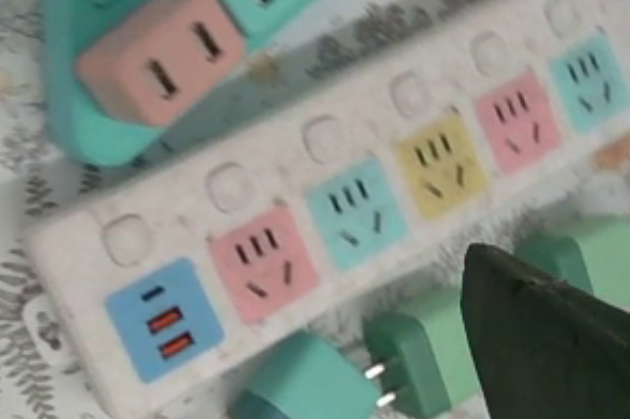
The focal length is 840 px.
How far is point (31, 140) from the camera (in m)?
0.313
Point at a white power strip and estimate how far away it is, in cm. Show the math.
Pixel: (188, 267)
Edges: (329, 83), (418, 262)
Size in pixels = sqrt((418 - 329)**2 + (262 - 83)**2) = 200 px
Physical size ~ 7.8 cm
Distance = focal length * physical size / size in pixels = 840 * 7.8 / 200 = 32.8 cm
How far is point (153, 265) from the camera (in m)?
0.294
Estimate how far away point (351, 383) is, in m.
0.322
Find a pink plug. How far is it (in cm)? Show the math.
Pixel: (149, 69)
Edges: (104, 106), (224, 9)
Size in pixels = sqrt((224 - 104)**2 + (106 - 9)**2) = 154 px
Physical size ~ 4.7 cm
Distance = focal length * physical size / size in pixels = 840 * 4.7 / 154 = 25.6 cm
